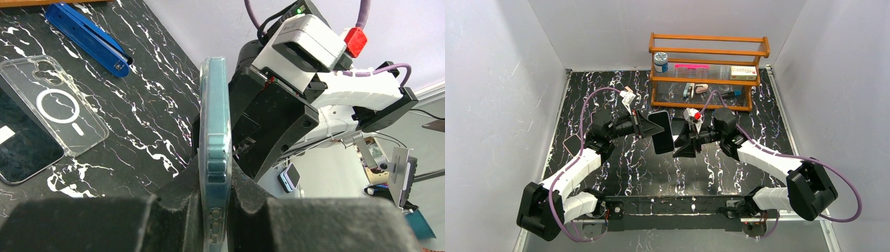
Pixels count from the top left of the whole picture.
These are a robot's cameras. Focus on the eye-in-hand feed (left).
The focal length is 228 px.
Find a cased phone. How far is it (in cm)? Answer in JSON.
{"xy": [215, 115], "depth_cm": 8.4}
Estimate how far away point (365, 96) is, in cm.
38.2
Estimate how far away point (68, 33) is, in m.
0.39
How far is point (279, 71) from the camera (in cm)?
20.3
